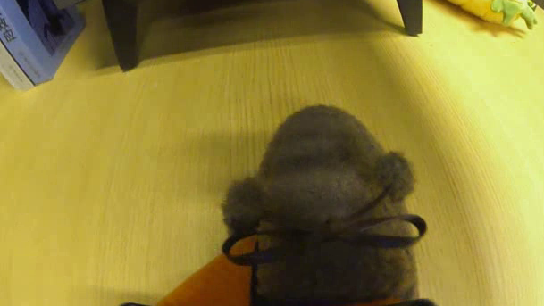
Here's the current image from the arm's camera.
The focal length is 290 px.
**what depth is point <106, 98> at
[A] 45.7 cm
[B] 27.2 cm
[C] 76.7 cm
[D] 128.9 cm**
[B] 27.2 cm

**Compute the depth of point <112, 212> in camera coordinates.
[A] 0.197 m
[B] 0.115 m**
[A] 0.197 m

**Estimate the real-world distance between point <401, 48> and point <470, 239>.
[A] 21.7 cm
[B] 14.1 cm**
[A] 21.7 cm

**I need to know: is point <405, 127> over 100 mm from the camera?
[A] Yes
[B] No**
[A] Yes

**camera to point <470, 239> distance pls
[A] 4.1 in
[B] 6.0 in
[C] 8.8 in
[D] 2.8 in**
[B] 6.0 in

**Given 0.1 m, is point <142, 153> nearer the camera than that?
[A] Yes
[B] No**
[B] No

